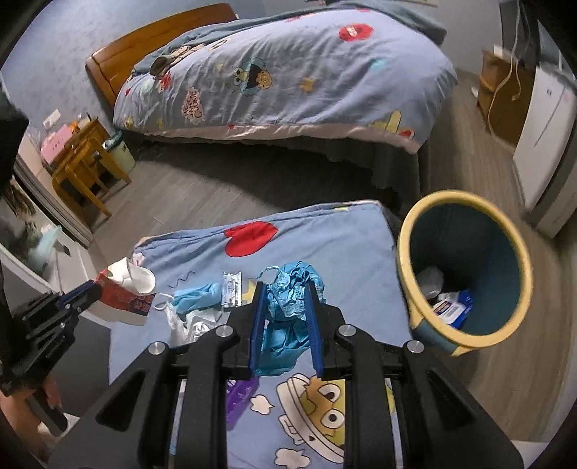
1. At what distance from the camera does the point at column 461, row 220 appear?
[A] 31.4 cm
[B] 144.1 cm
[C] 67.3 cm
A
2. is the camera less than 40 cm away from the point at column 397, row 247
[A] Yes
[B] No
A
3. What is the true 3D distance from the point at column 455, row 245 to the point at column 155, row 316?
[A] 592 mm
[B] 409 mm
A
